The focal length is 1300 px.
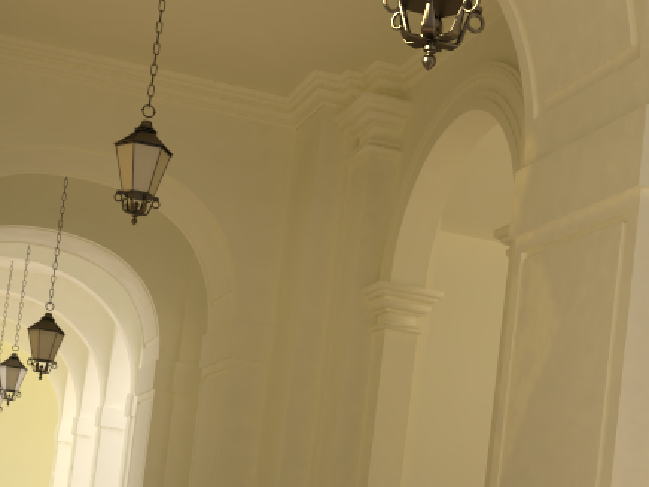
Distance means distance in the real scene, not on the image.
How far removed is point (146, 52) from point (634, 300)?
8.81m

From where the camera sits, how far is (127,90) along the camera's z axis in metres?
14.9

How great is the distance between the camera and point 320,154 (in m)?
14.4

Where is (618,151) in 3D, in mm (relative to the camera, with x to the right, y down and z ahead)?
(1540, -467, 7037)

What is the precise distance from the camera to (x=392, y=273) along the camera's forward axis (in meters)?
13.1

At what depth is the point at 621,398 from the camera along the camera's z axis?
6.56 meters

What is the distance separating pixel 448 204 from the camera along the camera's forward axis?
1928 cm

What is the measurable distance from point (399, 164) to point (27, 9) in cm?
408

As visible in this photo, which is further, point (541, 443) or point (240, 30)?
point (240, 30)

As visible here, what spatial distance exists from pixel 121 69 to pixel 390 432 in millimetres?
5104

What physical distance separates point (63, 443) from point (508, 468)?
93.8ft

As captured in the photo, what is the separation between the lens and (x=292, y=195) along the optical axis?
49.6 ft

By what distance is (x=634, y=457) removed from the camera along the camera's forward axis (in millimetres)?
6529

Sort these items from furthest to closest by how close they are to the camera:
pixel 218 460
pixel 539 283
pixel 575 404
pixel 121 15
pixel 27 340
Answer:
1. pixel 27 340
2. pixel 218 460
3. pixel 121 15
4. pixel 539 283
5. pixel 575 404

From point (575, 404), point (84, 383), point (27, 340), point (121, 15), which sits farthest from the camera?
point (27, 340)

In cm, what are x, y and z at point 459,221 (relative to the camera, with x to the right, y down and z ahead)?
(204, -31, 2010)

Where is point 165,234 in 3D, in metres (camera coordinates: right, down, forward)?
(-2.33, -0.11, 19.41)

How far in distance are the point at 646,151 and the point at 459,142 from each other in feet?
19.2

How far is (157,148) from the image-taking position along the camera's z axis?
1099 centimetres

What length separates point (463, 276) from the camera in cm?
2080

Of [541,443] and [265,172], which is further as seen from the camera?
[265,172]

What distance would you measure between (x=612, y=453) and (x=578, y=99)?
2.18 meters

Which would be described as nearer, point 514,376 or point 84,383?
point 514,376
